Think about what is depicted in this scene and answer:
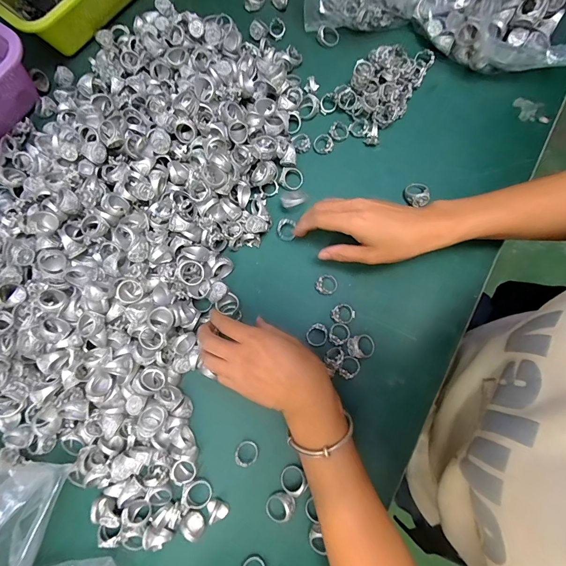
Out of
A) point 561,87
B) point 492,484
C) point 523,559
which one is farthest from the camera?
point 561,87

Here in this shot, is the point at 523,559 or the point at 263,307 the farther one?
the point at 263,307

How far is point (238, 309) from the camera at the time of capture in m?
0.388

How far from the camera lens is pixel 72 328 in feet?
1.148

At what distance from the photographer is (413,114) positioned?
0.430 meters

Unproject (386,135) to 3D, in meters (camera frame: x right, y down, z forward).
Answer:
(0.129, -0.184, 0.429)

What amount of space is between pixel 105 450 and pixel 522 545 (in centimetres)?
35.5

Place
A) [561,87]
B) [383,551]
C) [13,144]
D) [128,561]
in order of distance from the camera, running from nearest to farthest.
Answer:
[383,551]
[128,561]
[561,87]
[13,144]

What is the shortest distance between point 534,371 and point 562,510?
0.246 feet

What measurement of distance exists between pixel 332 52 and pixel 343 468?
0.505 metres

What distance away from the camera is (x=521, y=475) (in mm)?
193

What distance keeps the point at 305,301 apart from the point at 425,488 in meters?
0.264

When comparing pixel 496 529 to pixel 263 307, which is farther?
pixel 263 307

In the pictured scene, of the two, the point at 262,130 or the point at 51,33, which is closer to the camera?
the point at 262,130

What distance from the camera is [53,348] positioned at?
0.337 m

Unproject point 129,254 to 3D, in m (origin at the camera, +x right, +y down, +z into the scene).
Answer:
(-0.158, -0.030, 0.354)

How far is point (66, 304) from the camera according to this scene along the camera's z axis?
34.7 cm

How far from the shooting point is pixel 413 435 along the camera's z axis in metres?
0.353

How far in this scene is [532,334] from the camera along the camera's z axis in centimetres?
23.1

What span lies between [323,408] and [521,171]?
36.0 cm

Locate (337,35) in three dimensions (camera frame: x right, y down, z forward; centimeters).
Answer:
(7.3, -33.2, 46.1)

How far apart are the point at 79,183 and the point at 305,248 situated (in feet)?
0.827

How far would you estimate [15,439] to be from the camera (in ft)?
1.165
